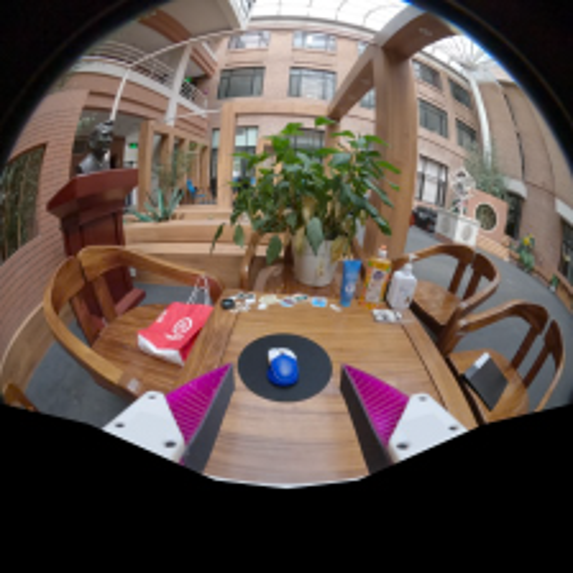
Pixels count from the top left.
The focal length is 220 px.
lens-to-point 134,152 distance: 496 centimetres
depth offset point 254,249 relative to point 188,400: 109 centimetres
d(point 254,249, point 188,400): 113 centimetres
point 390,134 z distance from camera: 133 centimetres
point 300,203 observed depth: 103 centimetres
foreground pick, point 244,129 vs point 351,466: point 351,466
